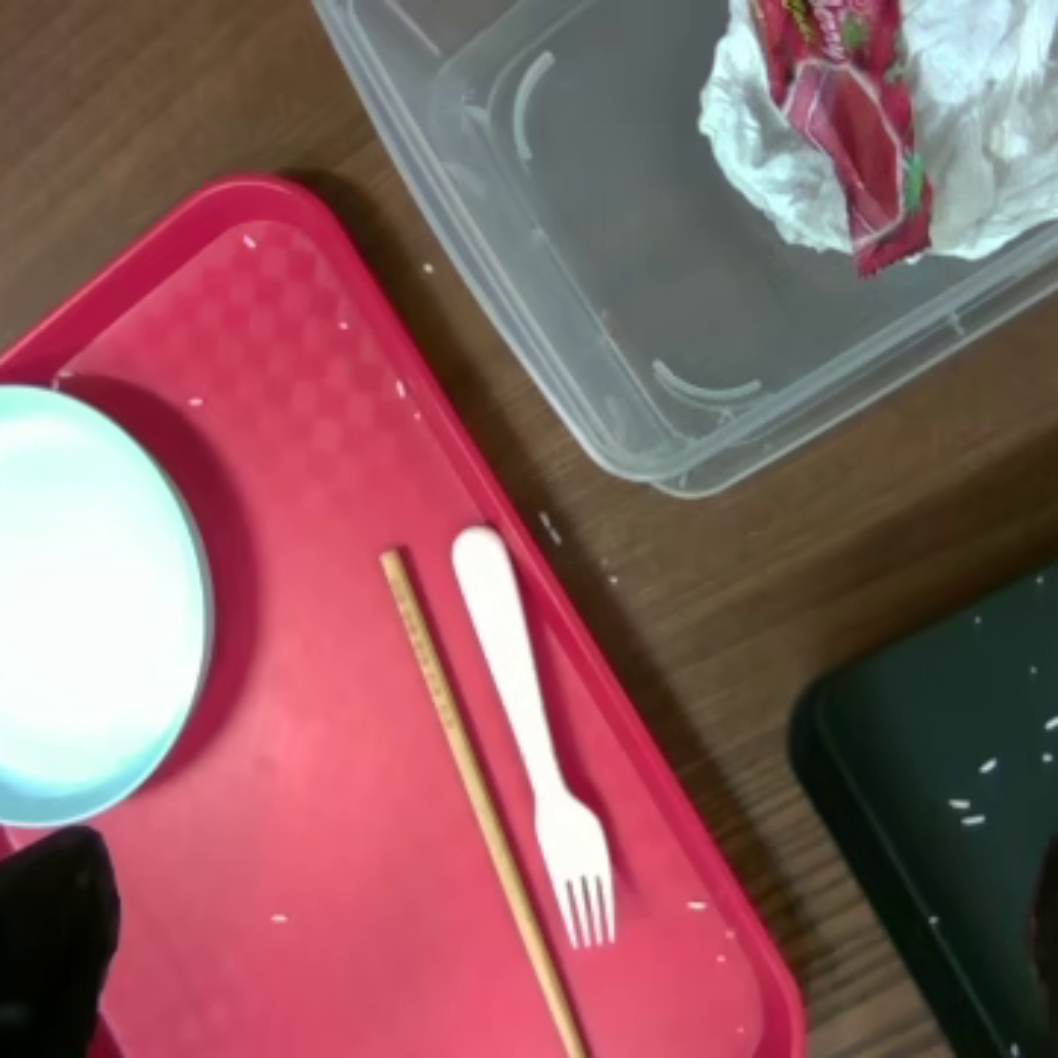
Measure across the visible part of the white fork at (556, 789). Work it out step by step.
Physical span ≈ 16.4 cm
Edges: (476, 527), (603, 942)
Apparent span = √((603 − 476)² + (942 − 527)²) = 434 px
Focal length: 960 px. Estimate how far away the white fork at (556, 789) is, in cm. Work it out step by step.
Depth = focal length × physical span / apparent span = 960 × 16.4 / 434 = 36.3 cm
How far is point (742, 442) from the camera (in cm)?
34.3
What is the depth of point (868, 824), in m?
0.340
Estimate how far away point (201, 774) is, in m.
0.400
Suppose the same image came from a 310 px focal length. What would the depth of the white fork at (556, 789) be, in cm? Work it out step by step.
Depth = focal length × physical span / apparent span = 310 × 16.4 / 434 = 11.7 cm
